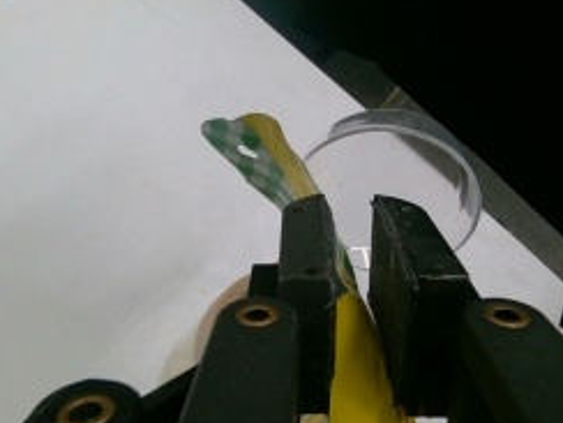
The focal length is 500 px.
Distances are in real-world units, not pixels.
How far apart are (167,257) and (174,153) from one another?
8.0 centimetres

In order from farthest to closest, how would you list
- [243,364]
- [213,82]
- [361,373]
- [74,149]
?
[213,82]
[74,149]
[361,373]
[243,364]

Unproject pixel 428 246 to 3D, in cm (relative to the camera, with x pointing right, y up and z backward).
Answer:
(2.6, -0.6, -8.8)

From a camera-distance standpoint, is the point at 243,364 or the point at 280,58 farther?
the point at 280,58

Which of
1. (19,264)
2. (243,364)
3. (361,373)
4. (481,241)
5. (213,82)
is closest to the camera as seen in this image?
(243,364)

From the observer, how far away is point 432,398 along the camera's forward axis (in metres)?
0.083

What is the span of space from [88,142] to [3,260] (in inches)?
3.74

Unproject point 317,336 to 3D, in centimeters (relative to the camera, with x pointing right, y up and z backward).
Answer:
(0.6, -2.0, -8.0)

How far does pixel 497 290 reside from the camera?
422 millimetres

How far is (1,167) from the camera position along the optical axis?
0.994 ft

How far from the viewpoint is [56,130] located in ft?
1.079

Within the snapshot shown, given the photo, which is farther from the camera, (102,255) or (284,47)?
(284,47)

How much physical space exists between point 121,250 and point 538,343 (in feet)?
0.907

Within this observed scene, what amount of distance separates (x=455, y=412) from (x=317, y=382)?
0.076 feet

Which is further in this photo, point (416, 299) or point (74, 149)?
point (74, 149)

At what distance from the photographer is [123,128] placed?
35.0 cm

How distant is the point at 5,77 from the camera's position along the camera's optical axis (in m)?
0.333

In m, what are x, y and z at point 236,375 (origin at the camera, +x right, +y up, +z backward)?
(-0.006, -0.021, -0.062)

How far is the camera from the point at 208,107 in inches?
15.34

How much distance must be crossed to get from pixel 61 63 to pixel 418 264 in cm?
34.4

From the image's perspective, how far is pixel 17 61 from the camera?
0.342 m

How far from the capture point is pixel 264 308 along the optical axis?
76 mm

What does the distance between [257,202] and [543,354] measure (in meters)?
0.308
